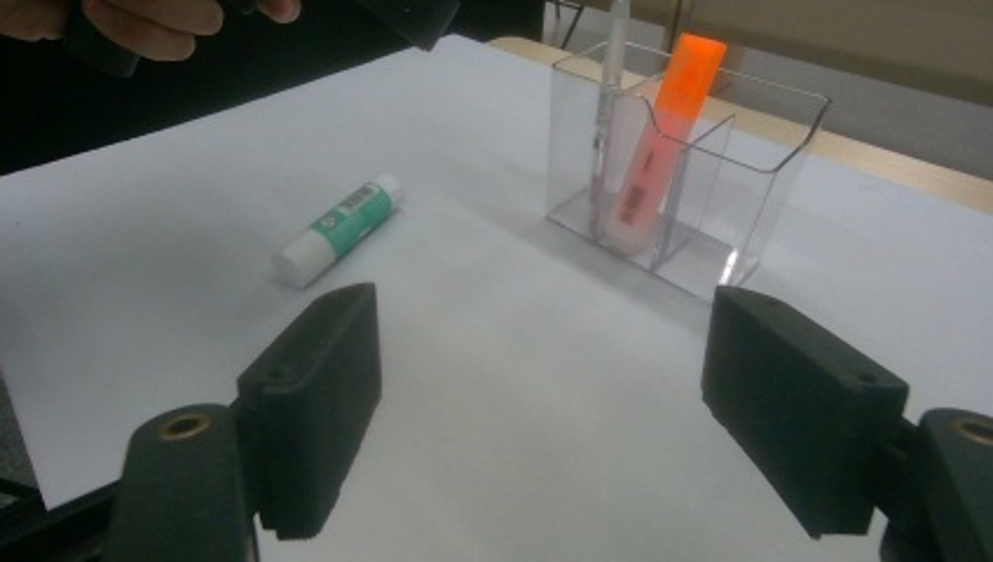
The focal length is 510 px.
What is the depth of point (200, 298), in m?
0.292
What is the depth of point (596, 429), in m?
0.228
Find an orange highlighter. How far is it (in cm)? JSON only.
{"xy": [694, 64], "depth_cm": 26.2}
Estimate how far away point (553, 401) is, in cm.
24.0
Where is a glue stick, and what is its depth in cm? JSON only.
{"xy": [329, 240], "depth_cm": 29.8}
